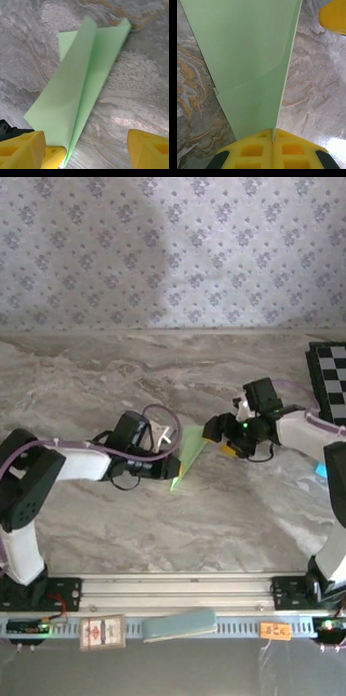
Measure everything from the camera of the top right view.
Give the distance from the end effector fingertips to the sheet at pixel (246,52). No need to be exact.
0.06 m

